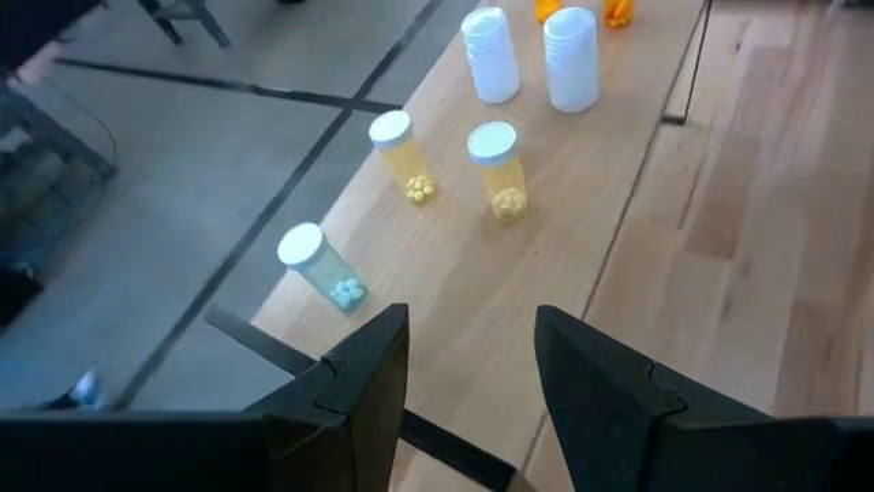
(1) With the gripper fingers opening to 10 mm, is the yellow medicine bottle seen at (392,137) narrow enough to fit between them? Reply YES or NO.
Solution: NO
(2) Is the white cap seen at (489,141) under 15 mm wide? Reply YES or NO.
Solution: NO
